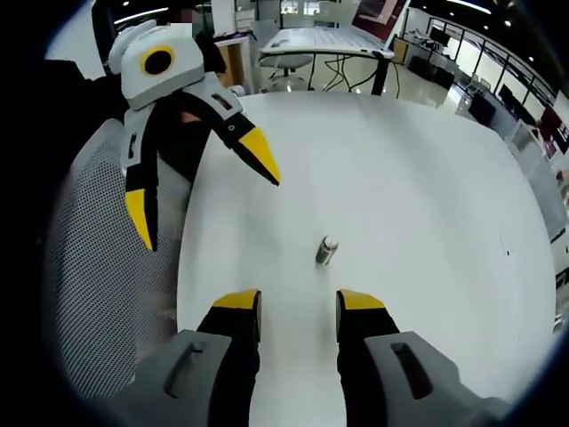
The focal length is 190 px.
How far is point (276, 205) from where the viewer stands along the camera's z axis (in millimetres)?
246

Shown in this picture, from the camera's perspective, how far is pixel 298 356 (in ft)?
0.50

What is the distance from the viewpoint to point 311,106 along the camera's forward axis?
375 mm

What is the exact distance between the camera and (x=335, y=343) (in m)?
0.16

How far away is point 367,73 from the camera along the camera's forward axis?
242.2 centimetres

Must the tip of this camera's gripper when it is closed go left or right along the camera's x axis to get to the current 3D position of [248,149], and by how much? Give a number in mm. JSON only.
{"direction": "left", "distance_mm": 38}

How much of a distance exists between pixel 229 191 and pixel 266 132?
141 mm

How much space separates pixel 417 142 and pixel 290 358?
0.43m

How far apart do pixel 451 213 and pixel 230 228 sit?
13.57 inches

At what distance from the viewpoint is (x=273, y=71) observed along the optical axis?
6.142 ft

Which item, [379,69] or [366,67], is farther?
[366,67]

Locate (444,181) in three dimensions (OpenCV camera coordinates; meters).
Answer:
(0.288, -0.052, 0.267)

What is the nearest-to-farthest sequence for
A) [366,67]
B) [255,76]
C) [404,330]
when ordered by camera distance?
[404,330] → [255,76] → [366,67]

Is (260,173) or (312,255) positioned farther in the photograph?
(312,255)

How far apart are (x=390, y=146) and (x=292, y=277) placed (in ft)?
0.95

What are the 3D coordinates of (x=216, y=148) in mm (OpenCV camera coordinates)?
(-136, -111, 310)

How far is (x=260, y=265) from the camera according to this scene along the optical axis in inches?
8.11

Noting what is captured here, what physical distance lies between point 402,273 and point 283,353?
0.545 feet

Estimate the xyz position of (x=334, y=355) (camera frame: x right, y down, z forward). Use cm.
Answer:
(4.5, 15.4, 15.2)

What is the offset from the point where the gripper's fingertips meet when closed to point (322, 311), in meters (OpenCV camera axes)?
(0.028, 0.047, 0.053)

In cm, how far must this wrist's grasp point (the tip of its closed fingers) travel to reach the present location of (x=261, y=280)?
8.2

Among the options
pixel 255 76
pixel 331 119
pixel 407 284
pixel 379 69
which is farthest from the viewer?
pixel 255 76

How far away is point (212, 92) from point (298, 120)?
234 mm

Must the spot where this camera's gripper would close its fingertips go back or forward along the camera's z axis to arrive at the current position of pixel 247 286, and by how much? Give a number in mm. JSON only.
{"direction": "forward", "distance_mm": 68}

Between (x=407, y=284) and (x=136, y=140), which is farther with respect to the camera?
(x=407, y=284)

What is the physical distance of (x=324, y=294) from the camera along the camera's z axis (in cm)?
18.8

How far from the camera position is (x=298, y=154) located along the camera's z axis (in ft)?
0.96
